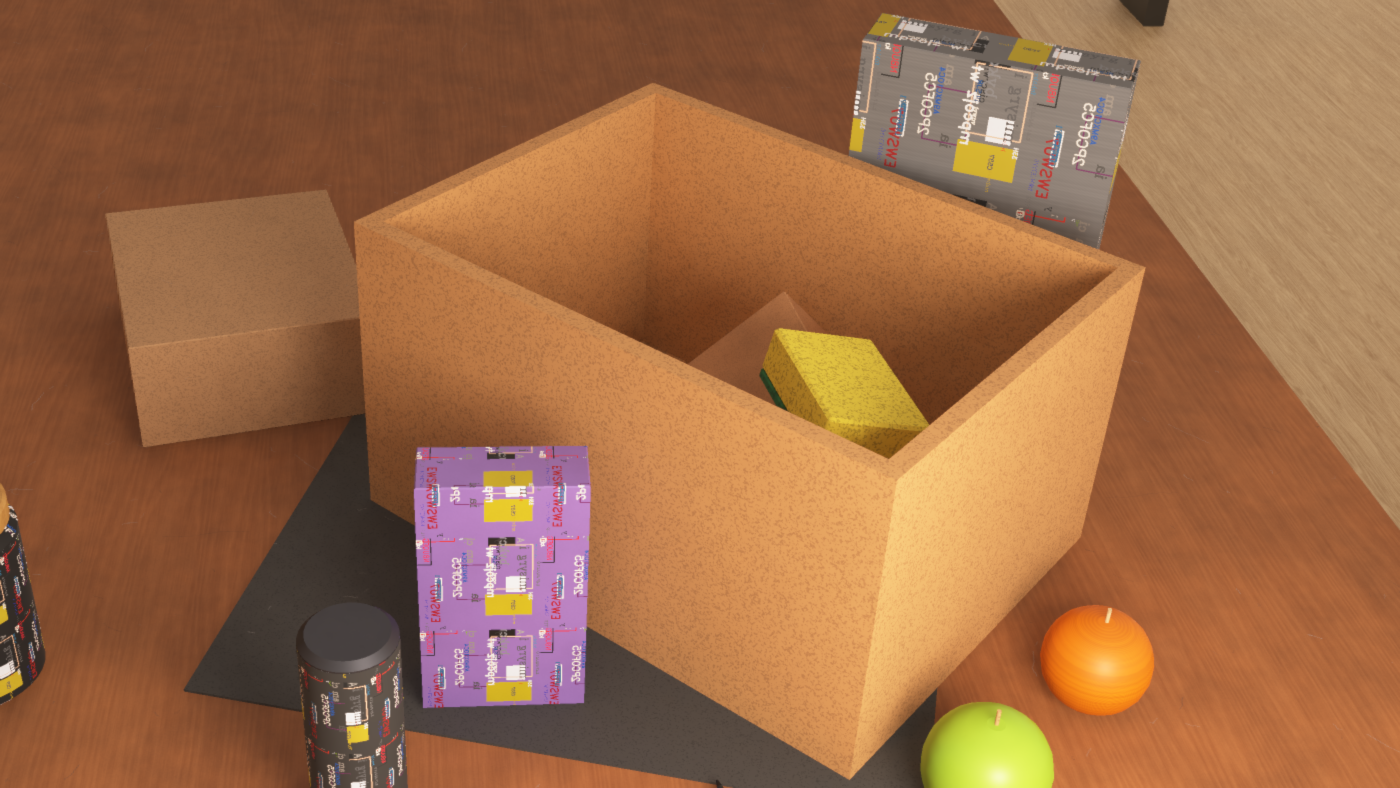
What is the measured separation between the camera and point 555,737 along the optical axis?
100.0 centimetres

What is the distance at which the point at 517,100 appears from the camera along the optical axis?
1.741m

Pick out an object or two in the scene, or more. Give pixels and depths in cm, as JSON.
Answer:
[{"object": "sponge", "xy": [841, 389], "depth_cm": 98.8}]

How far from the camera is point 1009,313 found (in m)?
1.130

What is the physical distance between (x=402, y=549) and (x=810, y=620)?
32.2 centimetres

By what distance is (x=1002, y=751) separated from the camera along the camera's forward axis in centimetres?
92.2

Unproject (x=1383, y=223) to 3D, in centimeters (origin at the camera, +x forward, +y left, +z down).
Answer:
(338.8, -137.6, -34.3)

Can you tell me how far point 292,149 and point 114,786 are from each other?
0.811 metres

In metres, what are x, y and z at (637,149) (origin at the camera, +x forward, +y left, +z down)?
(1.251, 0.046, -0.182)

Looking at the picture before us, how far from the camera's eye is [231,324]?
119.4 cm

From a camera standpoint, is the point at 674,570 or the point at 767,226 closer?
the point at 674,570

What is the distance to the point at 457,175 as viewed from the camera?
1.113m

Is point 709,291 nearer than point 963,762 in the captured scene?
No

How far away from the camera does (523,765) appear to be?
0.982m

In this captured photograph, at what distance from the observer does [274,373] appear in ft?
3.980

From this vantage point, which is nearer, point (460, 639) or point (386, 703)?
point (386, 703)

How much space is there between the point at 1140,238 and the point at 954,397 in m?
0.472

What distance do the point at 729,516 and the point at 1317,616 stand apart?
1.470 ft
